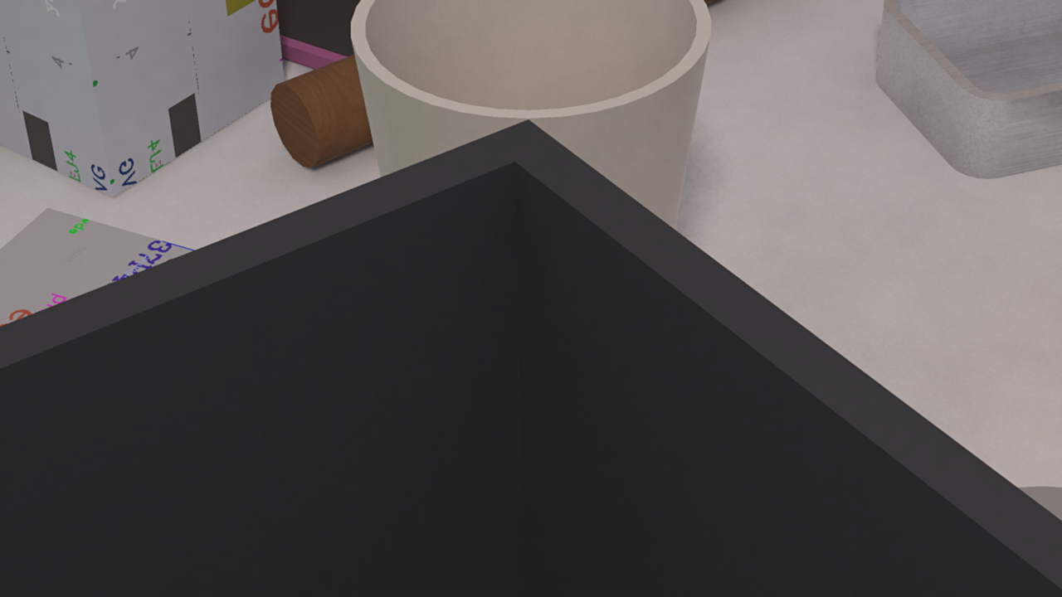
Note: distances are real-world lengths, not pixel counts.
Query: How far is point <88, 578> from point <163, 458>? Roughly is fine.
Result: 0.02 m
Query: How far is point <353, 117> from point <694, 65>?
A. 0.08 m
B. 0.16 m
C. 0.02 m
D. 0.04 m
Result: B
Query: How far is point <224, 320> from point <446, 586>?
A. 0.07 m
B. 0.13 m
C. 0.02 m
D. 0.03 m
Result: A
